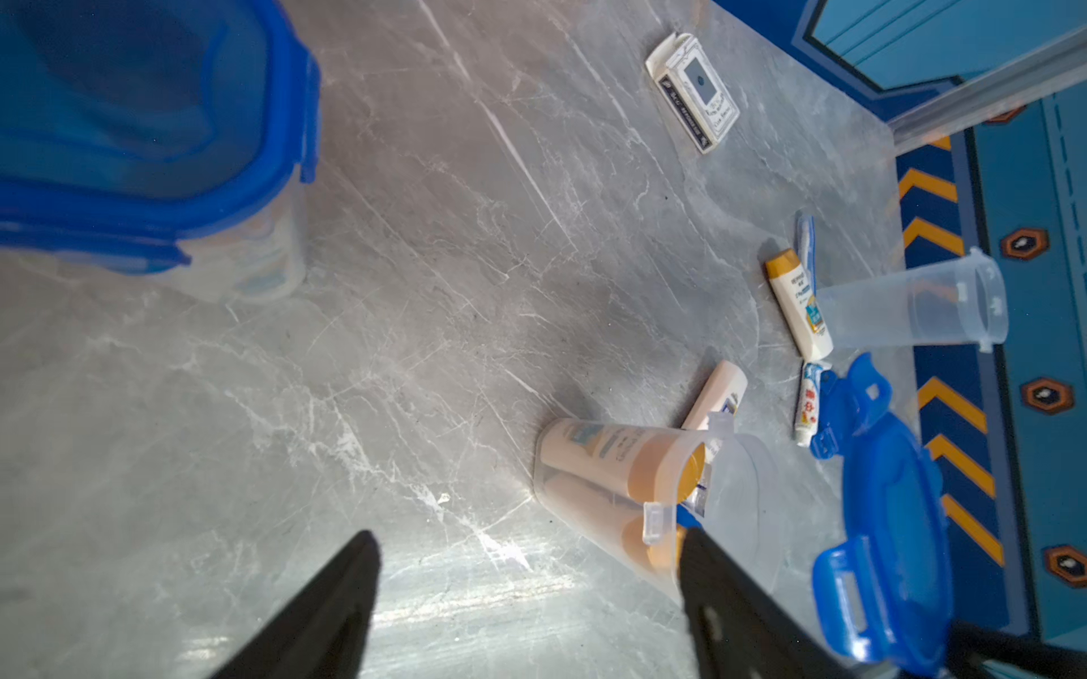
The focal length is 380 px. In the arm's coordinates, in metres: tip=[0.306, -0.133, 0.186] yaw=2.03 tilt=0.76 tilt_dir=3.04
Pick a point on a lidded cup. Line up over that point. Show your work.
Lidded cup: pixel (600, 481)
Where the gripper would land: (412, 456)
Gap right in the picture ≈ 0.086 m
Gap up in the picture ≈ -0.008 m
Picture right, in the arm's axes = (cos(yaw), sin(yaw)) = (cos(2.03), sin(2.03)) = (-0.443, 0.896)
Picture up, in the arm's axes = (-sin(yaw), cos(yaw)) = (-0.896, -0.443)
Move = gap right × picture right + gap up × picture up = 0.086 × (-0.443, 0.896) + (-0.008) × (-0.896, -0.443) = (-0.031, 0.081) m
New position = tip + move = (0.306, -0.133) + (-0.031, 0.081) = (0.275, -0.052) m
Length of the move = √((-0.031)² + 0.081²) = 0.087 m
Lined up before the move (within 0.02 m)? 0.087 ≥ 0.02, so no
